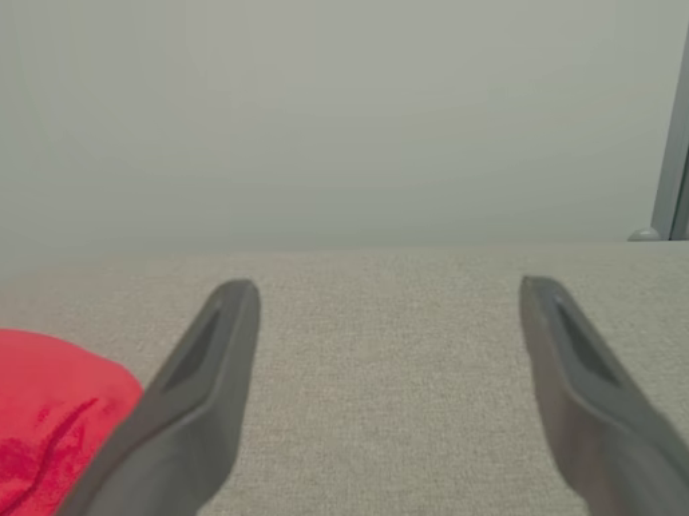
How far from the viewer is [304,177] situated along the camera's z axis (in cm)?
76.2

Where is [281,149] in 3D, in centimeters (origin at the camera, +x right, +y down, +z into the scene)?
(-6.9, -12.2, 74.7)

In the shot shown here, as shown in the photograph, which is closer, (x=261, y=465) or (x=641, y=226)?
(x=261, y=465)

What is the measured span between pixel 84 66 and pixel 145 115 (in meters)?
0.076

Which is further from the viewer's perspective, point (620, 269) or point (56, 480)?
point (620, 269)

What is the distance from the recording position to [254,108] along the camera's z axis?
2.383 feet

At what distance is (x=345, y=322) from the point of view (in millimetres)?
407

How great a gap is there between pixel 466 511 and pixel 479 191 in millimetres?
538

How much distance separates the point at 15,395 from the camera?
1.018 ft

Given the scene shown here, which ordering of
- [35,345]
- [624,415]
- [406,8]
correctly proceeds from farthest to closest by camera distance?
[406,8], [35,345], [624,415]

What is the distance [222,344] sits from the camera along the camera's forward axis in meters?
0.090

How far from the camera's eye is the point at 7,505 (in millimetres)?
276

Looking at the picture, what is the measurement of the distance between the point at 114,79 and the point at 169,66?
0.061 m

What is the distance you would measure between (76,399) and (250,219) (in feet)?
1.630

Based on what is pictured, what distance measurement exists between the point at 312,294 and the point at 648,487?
38.6 cm

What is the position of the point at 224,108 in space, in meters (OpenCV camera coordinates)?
(-0.129, -0.162, 0.727)

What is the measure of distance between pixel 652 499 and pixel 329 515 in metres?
0.232

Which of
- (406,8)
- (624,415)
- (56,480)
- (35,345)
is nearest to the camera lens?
(624,415)

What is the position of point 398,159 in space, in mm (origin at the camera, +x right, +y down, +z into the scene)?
(62, -112, 748)

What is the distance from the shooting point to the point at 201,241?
0.796 m

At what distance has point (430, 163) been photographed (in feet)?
2.461

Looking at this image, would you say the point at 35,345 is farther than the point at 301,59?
No

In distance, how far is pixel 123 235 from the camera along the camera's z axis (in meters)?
0.803
